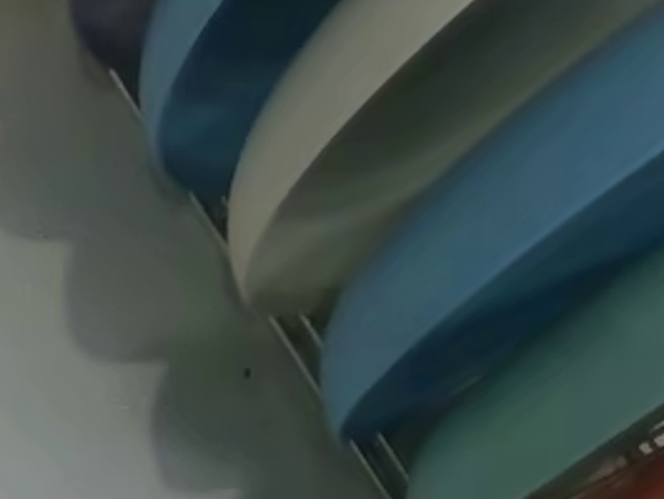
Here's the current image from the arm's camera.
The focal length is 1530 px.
Input: Measure the straight-line distance from the surface at (281, 204) to the surface at (159, 11).
Output: About 5.0 cm.
Input: Measure the straight-line distance from the surface at (78, 8) to the surface at (294, 487).
Output: About 13.5 cm.
Input: Measure the straight-line distance from the surface at (572, 339) to the surface at (402, 455).
Output: About 10.1 cm.
Input: Find the depth of the surface at (429, 312).
Output: About 29.8 cm.
Input: Distance of the surface at (572, 339) from the lens?
Output: About 30.7 cm.
Input: closest to cam between the surface at (78, 8) and the surface at (294, 487)?
Output: The surface at (78, 8).
